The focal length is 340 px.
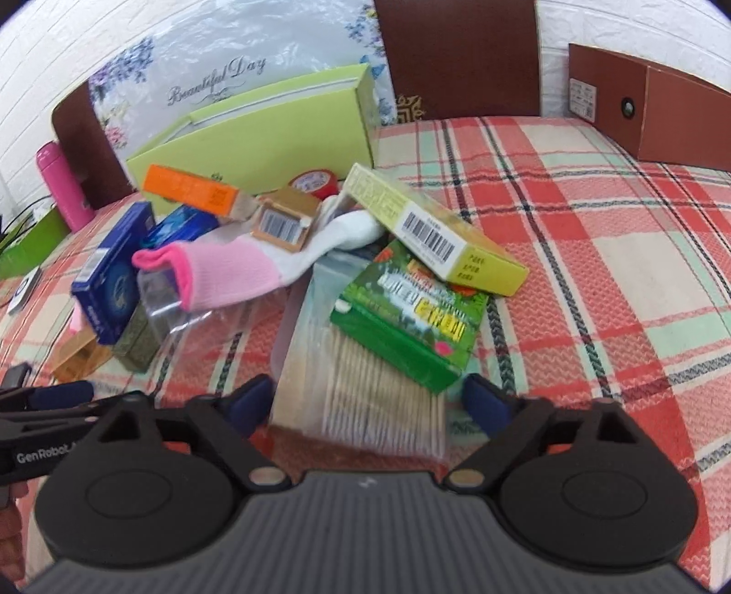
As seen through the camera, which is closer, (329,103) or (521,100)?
(329,103)

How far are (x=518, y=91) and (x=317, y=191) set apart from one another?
323 mm

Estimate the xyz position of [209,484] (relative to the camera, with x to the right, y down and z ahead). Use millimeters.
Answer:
(-29, 34, 50)

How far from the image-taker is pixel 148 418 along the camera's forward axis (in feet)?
0.231

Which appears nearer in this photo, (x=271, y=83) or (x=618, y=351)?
(x=618, y=351)

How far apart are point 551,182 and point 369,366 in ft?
0.783

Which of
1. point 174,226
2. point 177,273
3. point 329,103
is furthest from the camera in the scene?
point 329,103

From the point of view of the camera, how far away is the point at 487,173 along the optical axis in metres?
0.282

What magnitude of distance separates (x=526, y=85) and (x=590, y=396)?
41.5 centimetres

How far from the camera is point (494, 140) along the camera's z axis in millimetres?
324

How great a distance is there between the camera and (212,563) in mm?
33

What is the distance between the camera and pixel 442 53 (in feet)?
1.134

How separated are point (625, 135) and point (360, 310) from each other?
0.368 metres

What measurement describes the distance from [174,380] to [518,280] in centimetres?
21.6

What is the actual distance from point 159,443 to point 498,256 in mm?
162

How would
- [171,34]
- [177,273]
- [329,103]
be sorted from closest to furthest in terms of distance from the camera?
[177,273]
[329,103]
[171,34]

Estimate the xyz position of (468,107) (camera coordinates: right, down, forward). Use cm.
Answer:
(13.9, -25.4, 39.6)

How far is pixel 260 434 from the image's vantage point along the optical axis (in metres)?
0.153

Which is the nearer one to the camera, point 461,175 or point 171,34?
point 461,175

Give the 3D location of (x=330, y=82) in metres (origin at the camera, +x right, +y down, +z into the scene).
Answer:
(-0.046, -0.271, 0.370)

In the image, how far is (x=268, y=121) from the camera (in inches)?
10.63

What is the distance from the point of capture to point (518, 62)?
0.338 metres

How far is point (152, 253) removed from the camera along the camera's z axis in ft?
0.489
